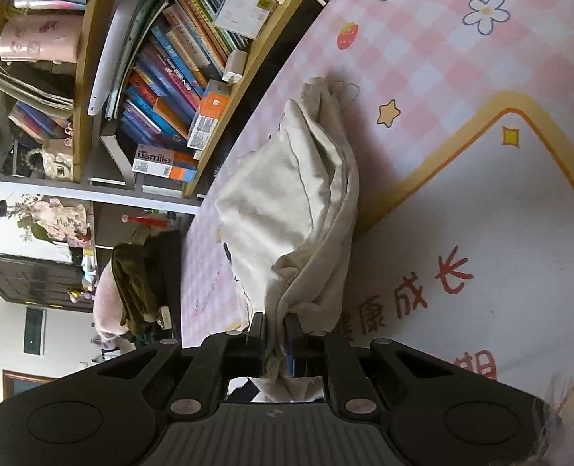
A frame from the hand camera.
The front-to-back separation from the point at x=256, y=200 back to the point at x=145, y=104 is 6.6 inches.
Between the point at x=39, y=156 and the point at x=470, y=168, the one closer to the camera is the point at x=470, y=168.
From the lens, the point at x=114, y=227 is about 37.5 inches away.
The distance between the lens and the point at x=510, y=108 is 5.1 inches.
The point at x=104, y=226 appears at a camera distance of 36.8 inches.
